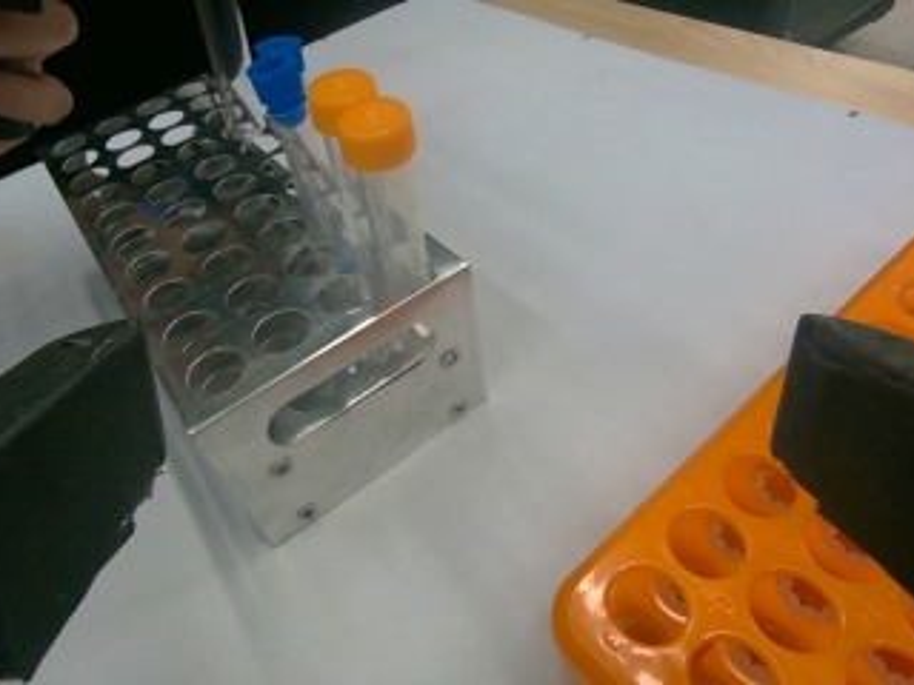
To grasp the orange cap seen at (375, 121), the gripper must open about 0.020 m.
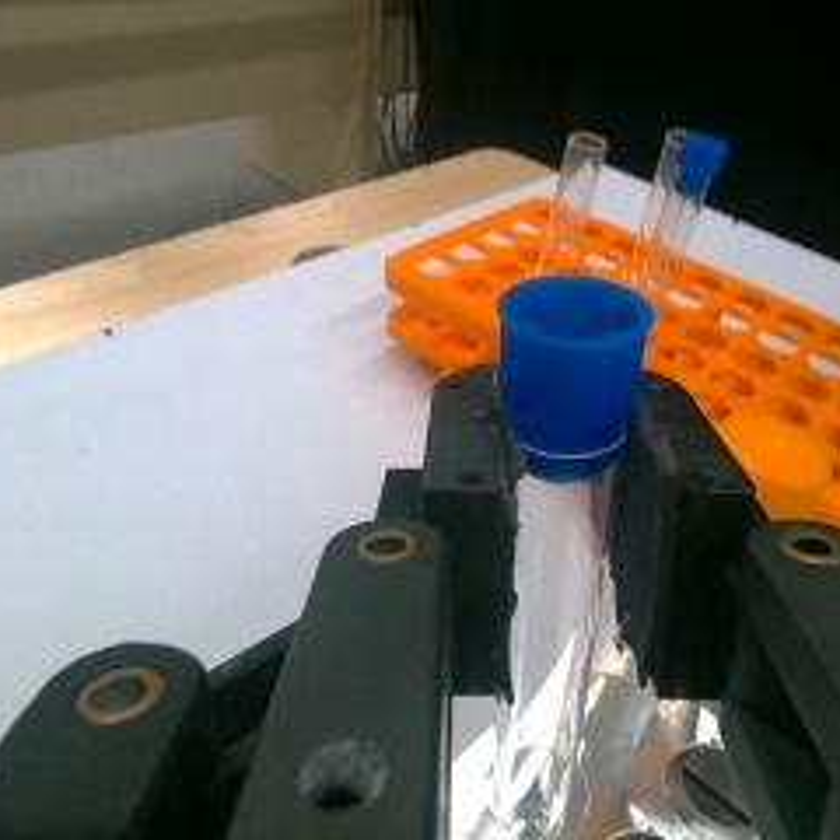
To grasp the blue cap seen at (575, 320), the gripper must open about 0.017 m.
